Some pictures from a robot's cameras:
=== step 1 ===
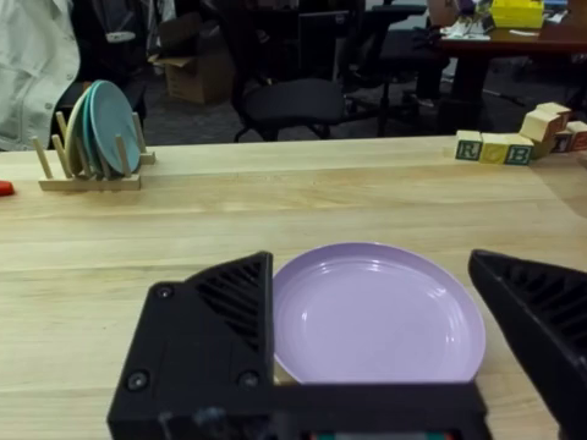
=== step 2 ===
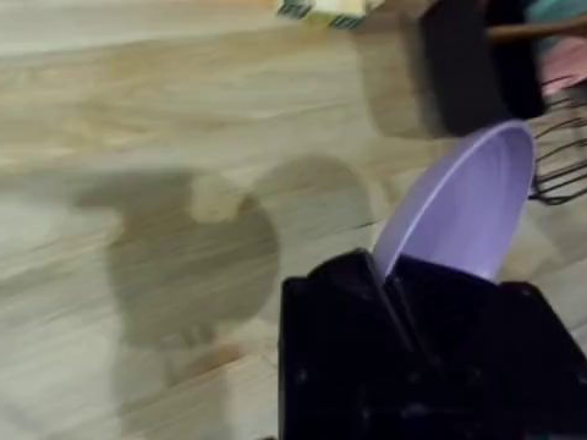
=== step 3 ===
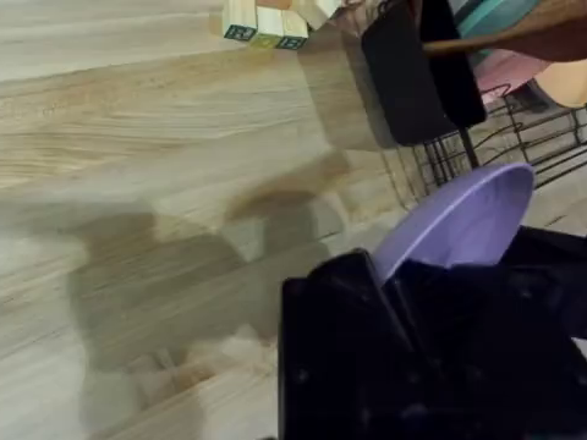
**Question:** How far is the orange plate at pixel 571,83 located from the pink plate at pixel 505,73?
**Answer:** 173 millimeters

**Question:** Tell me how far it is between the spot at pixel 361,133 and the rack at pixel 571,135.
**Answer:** 418 millimeters

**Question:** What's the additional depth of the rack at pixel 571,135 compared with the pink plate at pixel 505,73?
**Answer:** 128 millimeters

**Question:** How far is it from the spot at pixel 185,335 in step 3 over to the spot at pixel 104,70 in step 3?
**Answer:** 269 millimeters

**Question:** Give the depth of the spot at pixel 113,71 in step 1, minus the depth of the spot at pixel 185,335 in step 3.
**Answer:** 921 millimeters

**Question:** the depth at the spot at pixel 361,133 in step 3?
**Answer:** 556 millimeters

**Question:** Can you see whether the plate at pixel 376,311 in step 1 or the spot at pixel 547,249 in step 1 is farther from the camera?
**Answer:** the spot at pixel 547,249 in step 1

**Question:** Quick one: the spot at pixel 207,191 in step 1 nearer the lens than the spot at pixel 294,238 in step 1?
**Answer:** nope

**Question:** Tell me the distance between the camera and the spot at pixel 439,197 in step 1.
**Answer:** 541 millimeters

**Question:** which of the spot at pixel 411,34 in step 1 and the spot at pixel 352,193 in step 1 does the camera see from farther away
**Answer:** the spot at pixel 411,34 in step 1

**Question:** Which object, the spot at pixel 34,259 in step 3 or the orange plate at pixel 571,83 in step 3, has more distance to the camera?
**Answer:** the orange plate at pixel 571,83 in step 3

